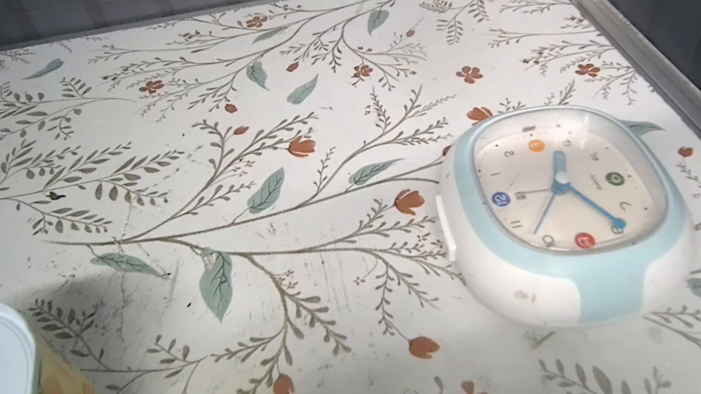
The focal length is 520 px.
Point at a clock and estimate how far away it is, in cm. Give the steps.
Pixel: (565, 220)
Edges: (446, 244), (675, 187)
Size in the image = sqrt((675 - 446)^2 + (244 - 187)^2) = 236 px
Physical size ≈ 9.6 cm
Distance = focal length * physical size / size in the image = 520 * 9.6 / 236 = 21.2 cm
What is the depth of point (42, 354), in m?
0.157
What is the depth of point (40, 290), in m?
0.246
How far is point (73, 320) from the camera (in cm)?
23.3
